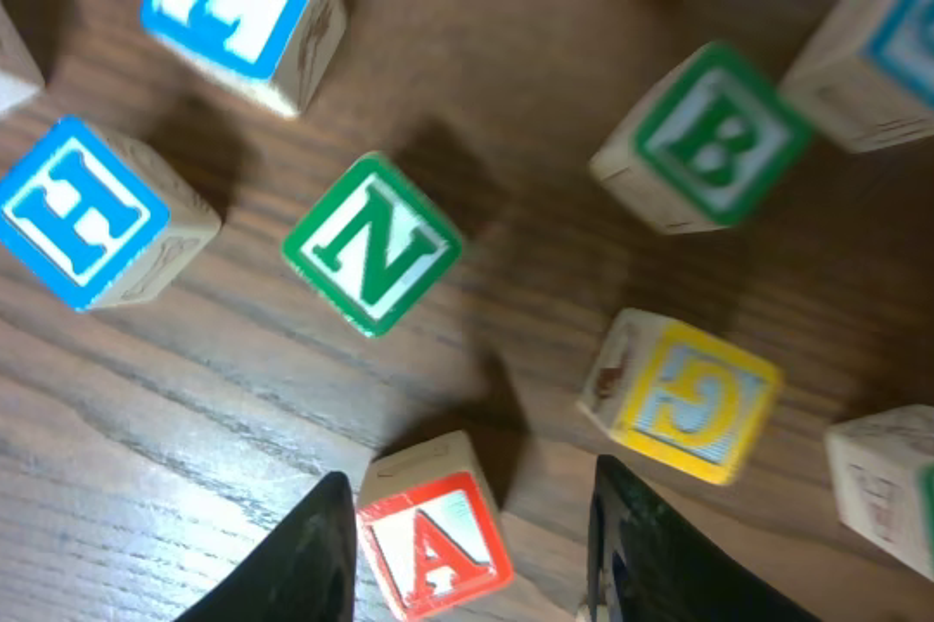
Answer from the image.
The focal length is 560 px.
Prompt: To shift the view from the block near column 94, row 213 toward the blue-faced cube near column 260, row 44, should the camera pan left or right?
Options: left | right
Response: right

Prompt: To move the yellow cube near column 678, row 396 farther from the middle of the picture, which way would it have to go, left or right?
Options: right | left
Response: right

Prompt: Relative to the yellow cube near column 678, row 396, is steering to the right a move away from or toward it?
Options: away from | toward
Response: toward

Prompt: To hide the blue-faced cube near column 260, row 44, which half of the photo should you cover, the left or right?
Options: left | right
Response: left

